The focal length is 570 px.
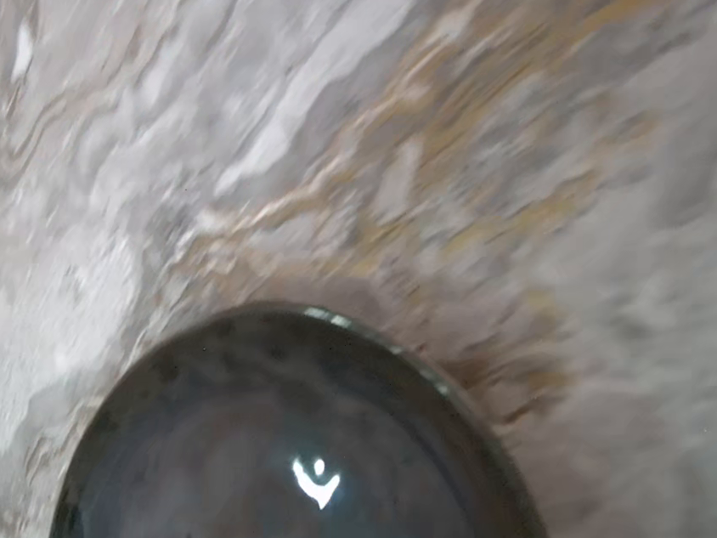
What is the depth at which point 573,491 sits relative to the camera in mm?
96

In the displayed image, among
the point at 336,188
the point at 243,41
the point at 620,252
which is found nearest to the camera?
the point at 620,252

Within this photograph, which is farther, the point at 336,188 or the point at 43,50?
the point at 43,50

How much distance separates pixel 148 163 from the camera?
17.9cm

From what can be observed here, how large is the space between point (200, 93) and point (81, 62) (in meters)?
0.076

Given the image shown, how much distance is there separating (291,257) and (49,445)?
14.7cm

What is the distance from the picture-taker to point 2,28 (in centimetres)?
25.6

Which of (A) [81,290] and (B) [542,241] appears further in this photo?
(A) [81,290]

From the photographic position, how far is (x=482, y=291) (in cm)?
10.9

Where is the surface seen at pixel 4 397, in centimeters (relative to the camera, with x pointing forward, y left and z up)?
(24.0, 16.2, -5.5)

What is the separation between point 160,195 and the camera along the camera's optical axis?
0.571ft

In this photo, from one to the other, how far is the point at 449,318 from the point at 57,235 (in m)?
0.170

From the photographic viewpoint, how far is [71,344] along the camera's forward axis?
8.03 inches

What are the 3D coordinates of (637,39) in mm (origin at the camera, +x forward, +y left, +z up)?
(98, -42, 32)

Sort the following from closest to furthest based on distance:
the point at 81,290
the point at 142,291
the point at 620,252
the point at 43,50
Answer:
the point at 620,252 → the point at 142,291 → the point at 81,290 → the point at 43,50

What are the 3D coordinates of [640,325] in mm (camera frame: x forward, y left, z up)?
(93, -43, -9)

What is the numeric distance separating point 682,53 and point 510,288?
0.133ft

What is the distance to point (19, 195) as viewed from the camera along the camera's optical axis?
0.238 meters

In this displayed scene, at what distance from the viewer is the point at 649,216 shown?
0.094 metres

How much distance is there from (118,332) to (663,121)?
0.160 m

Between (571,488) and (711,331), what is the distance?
0.102 ft

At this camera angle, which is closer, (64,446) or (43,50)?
(64,446)

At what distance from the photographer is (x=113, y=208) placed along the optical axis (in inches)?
7.52
